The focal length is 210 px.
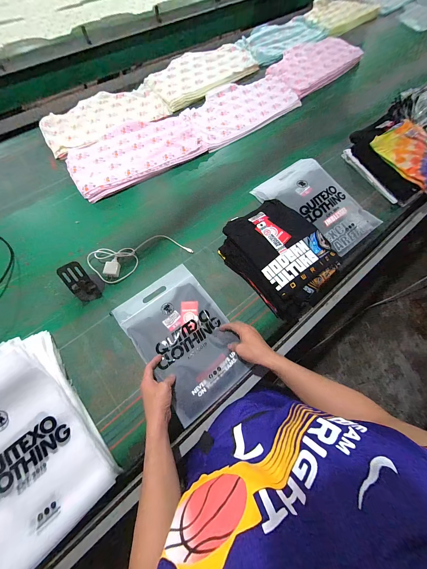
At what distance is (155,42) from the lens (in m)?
1.393

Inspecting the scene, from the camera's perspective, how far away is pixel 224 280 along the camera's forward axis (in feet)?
2.116

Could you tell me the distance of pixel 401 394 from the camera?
4.557 ft

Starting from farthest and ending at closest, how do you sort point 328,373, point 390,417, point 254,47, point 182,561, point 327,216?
point 328,373
point 254,47
point 327,216
point 390,417
point 182,561

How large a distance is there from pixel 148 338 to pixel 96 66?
1.695 metres

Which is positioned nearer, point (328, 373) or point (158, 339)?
point (158, 339)

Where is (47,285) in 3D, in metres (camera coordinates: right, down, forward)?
(-0.497, 0.002, 0.634)

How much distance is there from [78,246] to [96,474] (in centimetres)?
59.0

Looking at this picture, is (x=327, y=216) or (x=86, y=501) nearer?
(x=86, y=501)

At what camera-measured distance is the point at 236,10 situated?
154.5cm

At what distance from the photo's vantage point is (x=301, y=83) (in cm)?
97.5

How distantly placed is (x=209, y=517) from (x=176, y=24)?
2.315m

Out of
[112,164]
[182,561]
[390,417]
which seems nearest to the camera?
[182,561]

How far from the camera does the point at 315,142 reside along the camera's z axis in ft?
2.831

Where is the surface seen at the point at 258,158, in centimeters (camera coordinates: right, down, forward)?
(17.9, -50.6, 85.0)

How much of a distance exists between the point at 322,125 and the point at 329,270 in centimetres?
73.8

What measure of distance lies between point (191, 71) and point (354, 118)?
76.8cm

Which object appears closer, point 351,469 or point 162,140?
point 351,469

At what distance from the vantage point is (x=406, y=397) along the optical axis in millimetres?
1381

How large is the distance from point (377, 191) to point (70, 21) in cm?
193.0

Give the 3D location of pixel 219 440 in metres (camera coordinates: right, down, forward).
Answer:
(0.013, 0.310, 0.420)

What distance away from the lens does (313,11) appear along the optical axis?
4.068ft

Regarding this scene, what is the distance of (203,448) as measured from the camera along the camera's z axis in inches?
16.80
